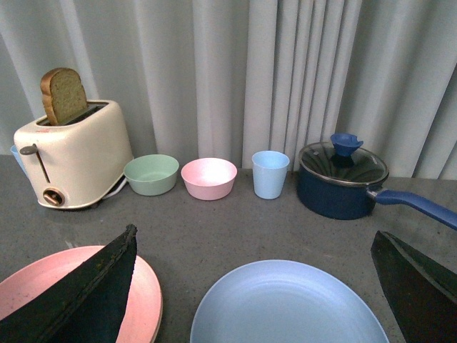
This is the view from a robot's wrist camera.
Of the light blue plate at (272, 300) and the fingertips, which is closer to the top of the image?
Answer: the fingertips
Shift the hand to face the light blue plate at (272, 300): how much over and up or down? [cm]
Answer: right: 5.0 cm; down: 26.8 cm
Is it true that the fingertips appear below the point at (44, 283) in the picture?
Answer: no
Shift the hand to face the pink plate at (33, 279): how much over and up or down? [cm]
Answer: left: 27.4 cm; down: 24.5 cm
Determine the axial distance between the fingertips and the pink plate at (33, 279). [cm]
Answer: 18.5 cm
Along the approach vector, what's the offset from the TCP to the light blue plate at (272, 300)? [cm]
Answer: 17.0 cm
